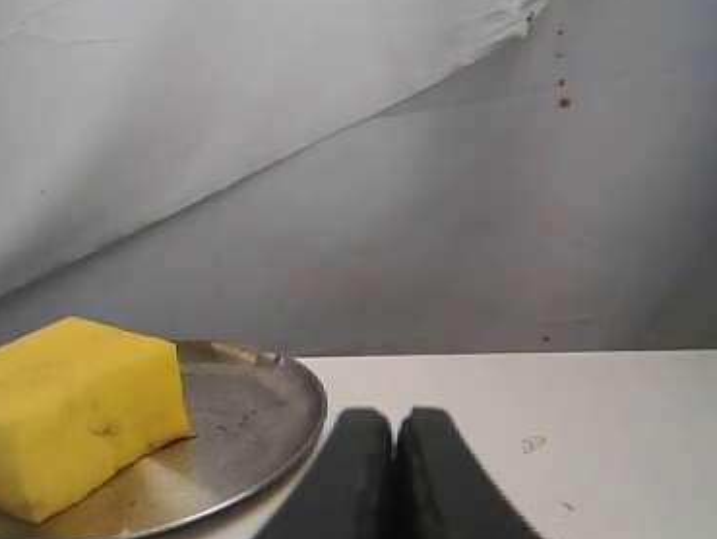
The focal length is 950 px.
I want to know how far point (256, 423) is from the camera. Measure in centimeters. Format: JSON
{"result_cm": 64.6}

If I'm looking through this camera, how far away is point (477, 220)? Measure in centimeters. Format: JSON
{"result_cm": 100.1}

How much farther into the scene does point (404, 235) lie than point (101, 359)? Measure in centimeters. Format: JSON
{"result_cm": 40.1}

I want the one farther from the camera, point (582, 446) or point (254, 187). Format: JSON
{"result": "point (254, 187)"}

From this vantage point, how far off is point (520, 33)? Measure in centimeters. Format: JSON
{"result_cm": 93.2}

